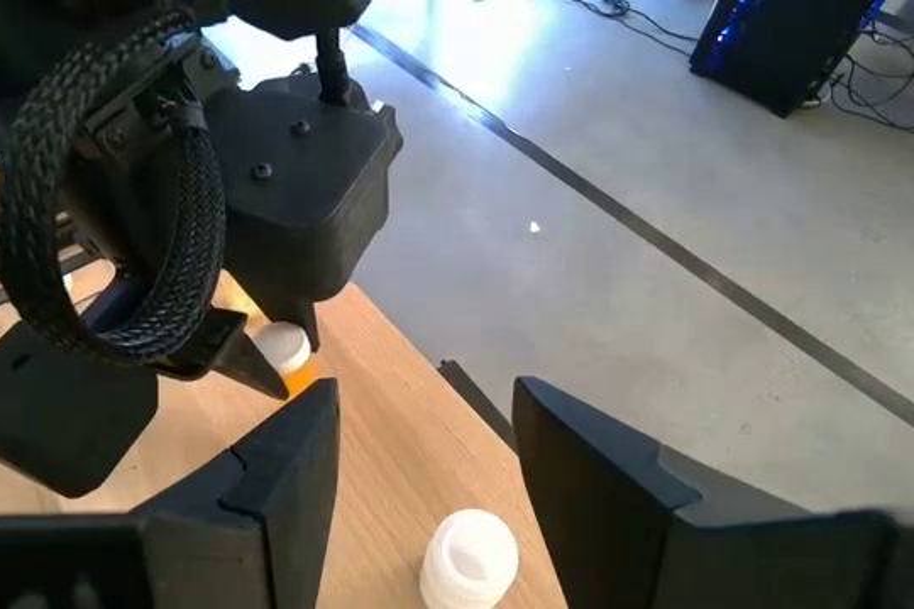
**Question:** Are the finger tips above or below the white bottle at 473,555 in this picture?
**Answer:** Above.

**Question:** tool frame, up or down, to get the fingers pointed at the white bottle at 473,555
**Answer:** Down.

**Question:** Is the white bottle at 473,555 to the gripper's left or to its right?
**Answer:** Right.

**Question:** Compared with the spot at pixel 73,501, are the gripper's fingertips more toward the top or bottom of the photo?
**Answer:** Top.

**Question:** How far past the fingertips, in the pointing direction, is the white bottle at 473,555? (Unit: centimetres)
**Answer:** 7.4 cm.

